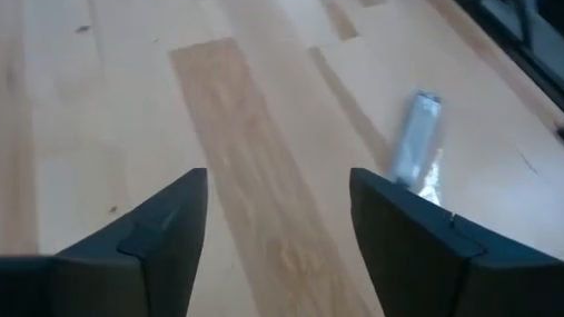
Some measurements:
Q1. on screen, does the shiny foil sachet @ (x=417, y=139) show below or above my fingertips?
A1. The shiny foil sachet @ (x=417, y=139) appears above the fingertips in the photo.

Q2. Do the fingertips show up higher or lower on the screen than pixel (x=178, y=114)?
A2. In the shot, the fingertips appear lower than pixel (x=178, y=114).

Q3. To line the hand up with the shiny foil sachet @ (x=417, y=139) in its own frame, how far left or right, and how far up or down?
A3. It's 8.7 cm right and 2.6 cm down in the gripper's frame.

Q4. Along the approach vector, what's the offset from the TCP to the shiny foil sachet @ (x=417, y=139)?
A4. 9.7 cm or so.

